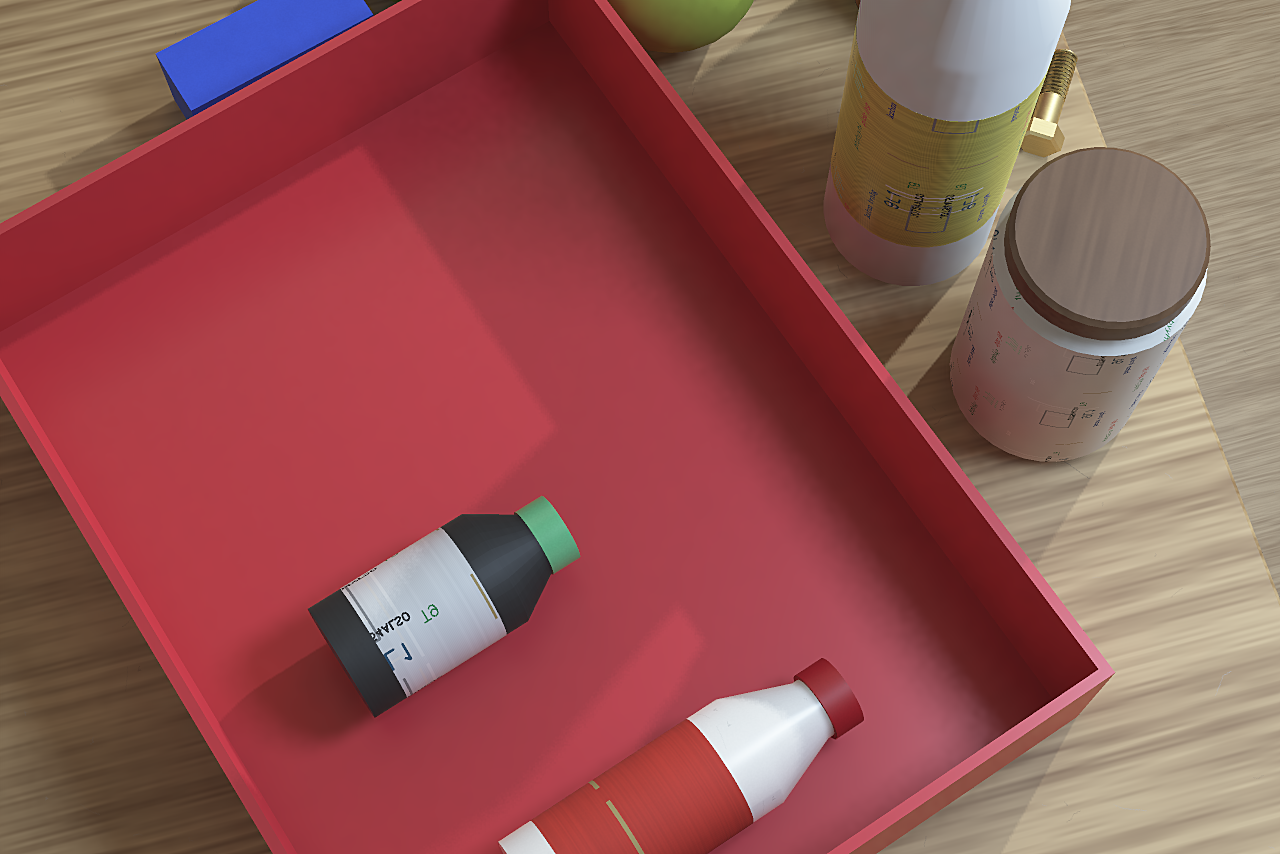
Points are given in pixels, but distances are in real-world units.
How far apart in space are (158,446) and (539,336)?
6.71 inches

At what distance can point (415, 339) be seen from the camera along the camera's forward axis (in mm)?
930

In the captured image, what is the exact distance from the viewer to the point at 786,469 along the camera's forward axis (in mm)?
909

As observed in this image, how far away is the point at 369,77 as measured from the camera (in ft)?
3.066

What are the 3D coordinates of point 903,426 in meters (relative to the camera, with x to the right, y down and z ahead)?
(0.106, 0.000, 0.852)

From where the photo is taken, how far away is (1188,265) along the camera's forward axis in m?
0.788

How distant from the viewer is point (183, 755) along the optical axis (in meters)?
0.868

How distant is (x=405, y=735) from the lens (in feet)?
2.847

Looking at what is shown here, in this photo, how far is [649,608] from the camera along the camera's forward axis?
88.7 cm

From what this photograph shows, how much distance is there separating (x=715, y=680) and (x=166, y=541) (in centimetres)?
23.9

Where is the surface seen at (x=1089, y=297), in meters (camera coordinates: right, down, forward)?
(0.166, -0.048, 0.783)

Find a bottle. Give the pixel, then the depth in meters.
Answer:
(442, 600), 0.836 meters

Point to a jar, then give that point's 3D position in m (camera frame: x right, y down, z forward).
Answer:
[1078, 302], at (0.162, -0.046, 0.783)

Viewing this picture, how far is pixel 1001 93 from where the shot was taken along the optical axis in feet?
2.582

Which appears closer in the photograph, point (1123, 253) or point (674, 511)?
point (1123, 253)

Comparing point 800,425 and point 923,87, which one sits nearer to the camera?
point 923,87

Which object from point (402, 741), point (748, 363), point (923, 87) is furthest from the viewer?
point (748, 363)

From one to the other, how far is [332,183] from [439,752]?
0.265 metres

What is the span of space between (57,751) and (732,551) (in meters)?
0.290
